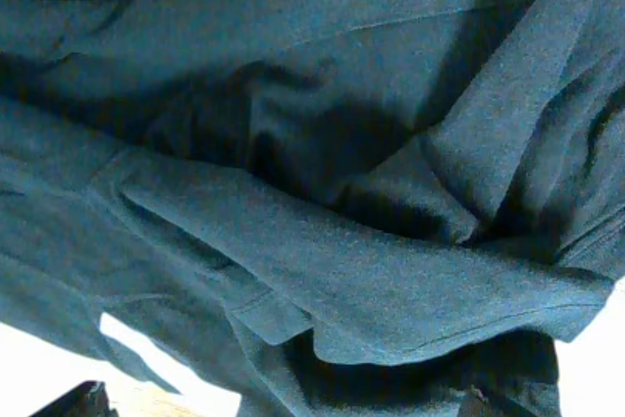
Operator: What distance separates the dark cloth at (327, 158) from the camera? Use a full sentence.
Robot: The distance between the lens and the dark cloth is 20 cm.
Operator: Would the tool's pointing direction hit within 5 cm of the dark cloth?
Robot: Yes
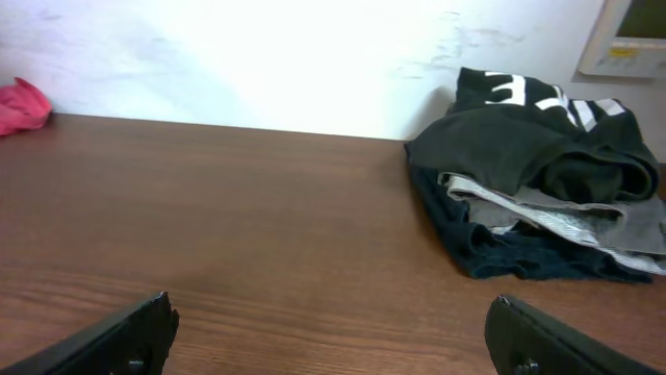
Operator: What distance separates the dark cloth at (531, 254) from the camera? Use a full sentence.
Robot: The distance between the lens and the dark cloth at (531, 254) is 34 cm.
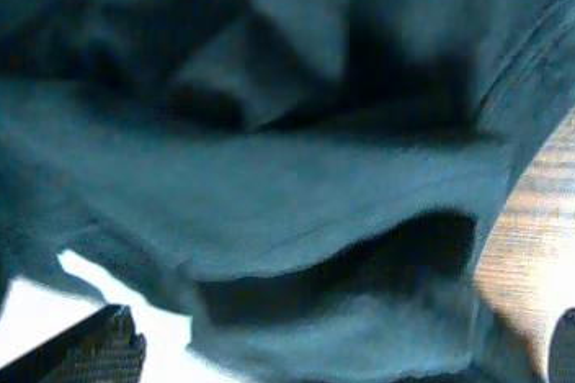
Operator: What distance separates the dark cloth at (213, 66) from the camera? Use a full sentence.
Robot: The distance between the lens and the dark cloth is 16 cm.
